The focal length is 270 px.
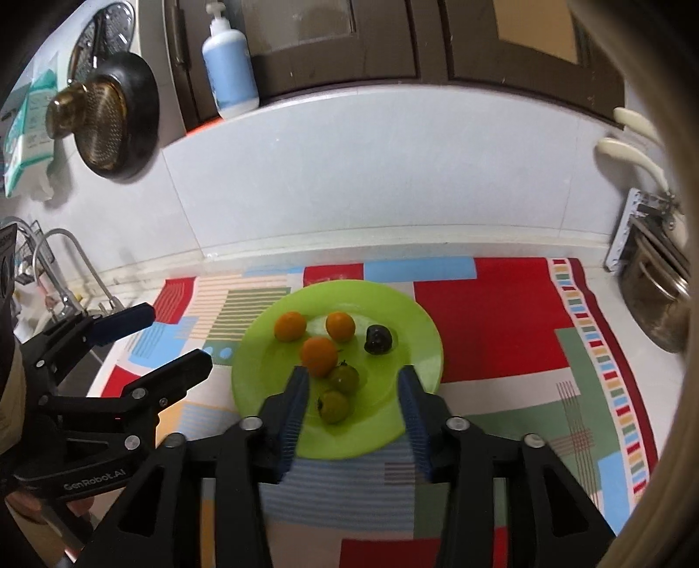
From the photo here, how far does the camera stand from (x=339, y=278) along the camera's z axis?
36.2cm

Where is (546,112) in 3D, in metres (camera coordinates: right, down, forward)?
(0.240, -0.234, 0.206)

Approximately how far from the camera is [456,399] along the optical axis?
0.745 feet

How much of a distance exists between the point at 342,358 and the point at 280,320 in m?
0.08

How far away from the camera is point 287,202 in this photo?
13.29 inches

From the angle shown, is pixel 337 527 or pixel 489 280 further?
pixel 489 280

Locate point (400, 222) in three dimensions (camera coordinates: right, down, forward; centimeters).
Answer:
(6.3, -10.5, 34.9)

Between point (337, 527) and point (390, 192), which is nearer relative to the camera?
point (337, 527)

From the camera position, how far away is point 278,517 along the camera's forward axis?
0.16 m

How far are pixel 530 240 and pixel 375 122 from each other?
270 millimetres

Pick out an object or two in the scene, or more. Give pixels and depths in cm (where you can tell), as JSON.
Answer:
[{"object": "pump bottle", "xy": [231, 66]}, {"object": "faucet", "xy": [89, 266]}, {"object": "green plate", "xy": [419, 332], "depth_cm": 27.1}, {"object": "dark plum", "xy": [378, 340], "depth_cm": 26.0}, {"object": "black pan", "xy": [118, 118]}, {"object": "patterned cloth", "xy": [502, 332], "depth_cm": 27.3}]

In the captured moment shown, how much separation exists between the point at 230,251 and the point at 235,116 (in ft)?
0.69

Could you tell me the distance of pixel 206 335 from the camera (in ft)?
1.08

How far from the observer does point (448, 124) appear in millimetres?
249

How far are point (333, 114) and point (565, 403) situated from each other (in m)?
0.40

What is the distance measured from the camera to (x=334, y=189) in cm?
32.1

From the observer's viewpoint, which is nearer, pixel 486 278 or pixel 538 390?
pixel 538 390

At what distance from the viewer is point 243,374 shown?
257mm
